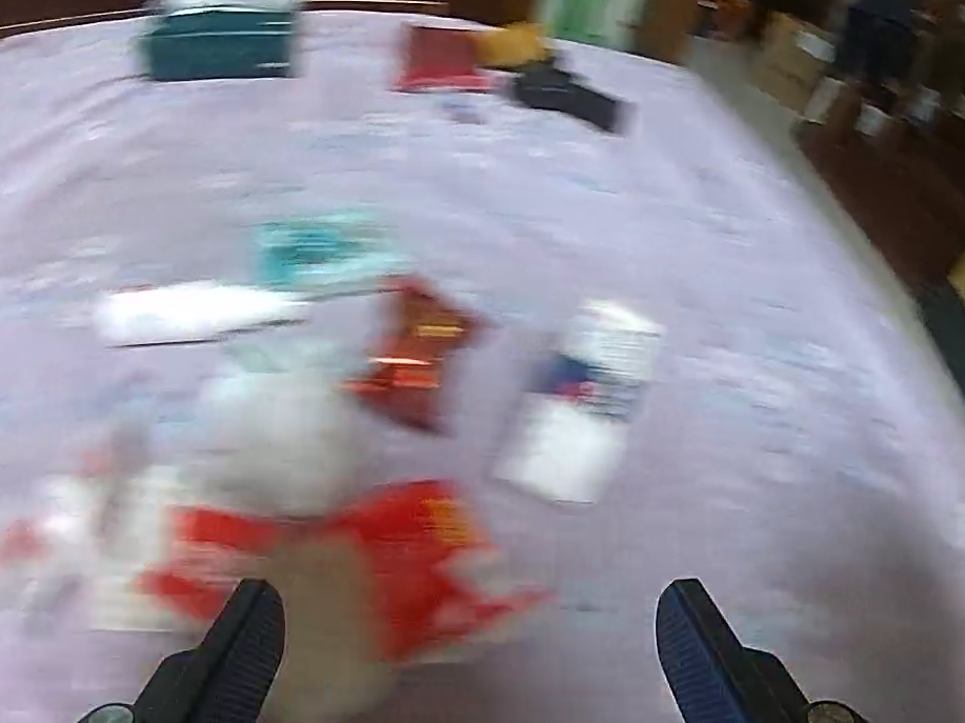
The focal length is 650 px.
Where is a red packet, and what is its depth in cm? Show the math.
Pixel: (443, 585)
Endpoints: (399, 485), (470, 639)
Span in pixels = sqrt((470 - 399)^2 + (639 - 485)^2) = 170 px
Physical span: about 6.7 cm
Depth = focal length * physical span / span in pixels = 650 * 6.7 / 170 = 25.6 cm
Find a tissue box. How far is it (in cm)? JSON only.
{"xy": [203, 44], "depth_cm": 46.4}
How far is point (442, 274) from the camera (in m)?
0.369
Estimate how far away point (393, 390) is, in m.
0.285
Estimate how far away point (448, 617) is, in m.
0.240
